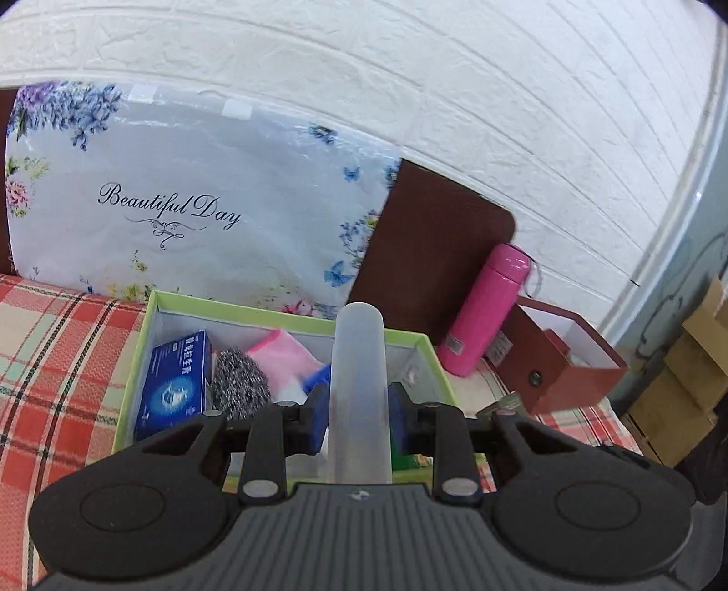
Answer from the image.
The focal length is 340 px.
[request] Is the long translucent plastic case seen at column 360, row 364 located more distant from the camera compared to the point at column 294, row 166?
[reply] No
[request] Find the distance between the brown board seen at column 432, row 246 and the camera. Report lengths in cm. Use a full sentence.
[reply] The camera sees the brown board seen at column 432, row 246 at a depth of 43.1 centimetres.
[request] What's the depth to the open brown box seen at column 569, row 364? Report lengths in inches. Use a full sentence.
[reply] Along the camera's viewing axis, the open brown box seen at column 569, row 364 is 15.4 inches out.
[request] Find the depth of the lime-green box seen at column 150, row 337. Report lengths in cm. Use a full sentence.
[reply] The lime-green box seen at column 150, row 337 appears at a camera distance of 24.0 centimetres.
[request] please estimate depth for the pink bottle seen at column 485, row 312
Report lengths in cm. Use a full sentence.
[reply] In camera coordinates, the pink bottle seen at column 485, row 312 has a depth of 44.1 centimetres.
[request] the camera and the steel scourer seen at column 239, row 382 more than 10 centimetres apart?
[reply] Yes
